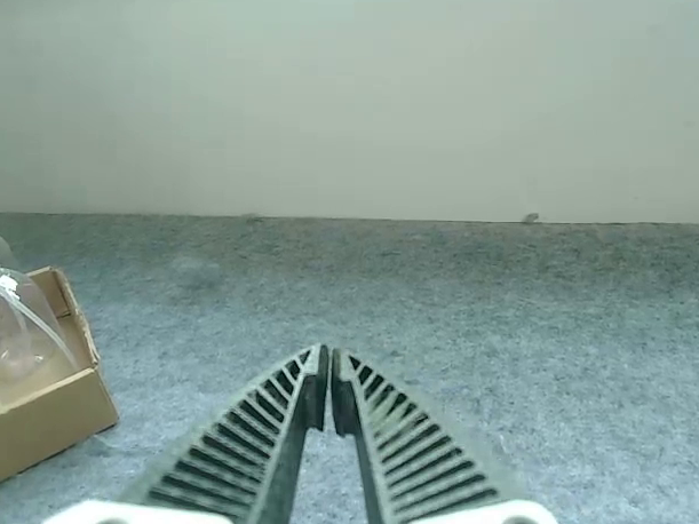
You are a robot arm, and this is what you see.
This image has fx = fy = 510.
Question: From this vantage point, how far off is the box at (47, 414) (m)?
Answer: ~0.273 metres.

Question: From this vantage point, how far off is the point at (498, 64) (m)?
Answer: ~0.390 metres.

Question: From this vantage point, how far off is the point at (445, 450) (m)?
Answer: ~0.091 metres.

